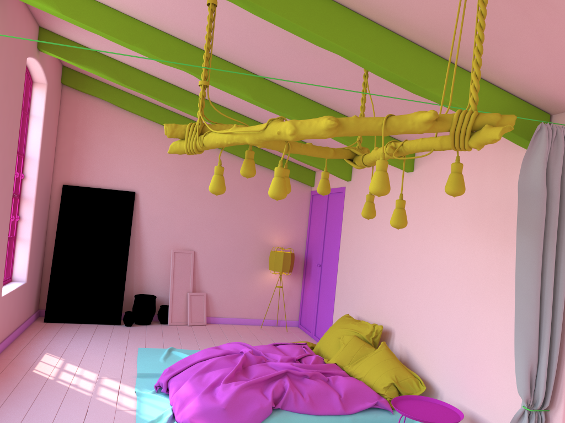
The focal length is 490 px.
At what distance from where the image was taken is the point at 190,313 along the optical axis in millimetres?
8428

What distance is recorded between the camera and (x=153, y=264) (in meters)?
8.50

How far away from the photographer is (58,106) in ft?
26.2

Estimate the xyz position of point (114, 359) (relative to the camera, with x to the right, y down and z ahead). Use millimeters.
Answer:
(-2107, 1787, 6137)

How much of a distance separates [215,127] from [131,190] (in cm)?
577

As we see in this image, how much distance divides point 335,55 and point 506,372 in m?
2.94

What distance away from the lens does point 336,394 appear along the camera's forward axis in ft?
15.3

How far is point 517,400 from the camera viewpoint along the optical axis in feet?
12.5

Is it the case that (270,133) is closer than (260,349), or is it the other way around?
(270,133)

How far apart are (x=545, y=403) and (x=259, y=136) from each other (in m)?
2.78

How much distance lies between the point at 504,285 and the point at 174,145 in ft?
9.50

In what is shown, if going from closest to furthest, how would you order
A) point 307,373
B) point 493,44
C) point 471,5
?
point 471,5 → point 493,44 → point 307,373

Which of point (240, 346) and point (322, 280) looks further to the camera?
point (322, 280)

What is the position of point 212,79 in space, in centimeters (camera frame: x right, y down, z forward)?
(-72, -143, 505)

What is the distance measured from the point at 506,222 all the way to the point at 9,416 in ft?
15.1

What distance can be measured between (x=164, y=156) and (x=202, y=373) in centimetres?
462

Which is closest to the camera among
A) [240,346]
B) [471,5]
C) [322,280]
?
[471,5]

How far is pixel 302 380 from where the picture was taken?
475 cm

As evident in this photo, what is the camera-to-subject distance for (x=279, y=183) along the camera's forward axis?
255 centimetres

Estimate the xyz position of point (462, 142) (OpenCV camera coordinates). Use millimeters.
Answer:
(861, -359, 2344)

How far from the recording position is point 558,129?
11.2ft

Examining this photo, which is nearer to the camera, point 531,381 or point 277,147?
point 277,147

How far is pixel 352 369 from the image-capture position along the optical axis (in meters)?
5.26
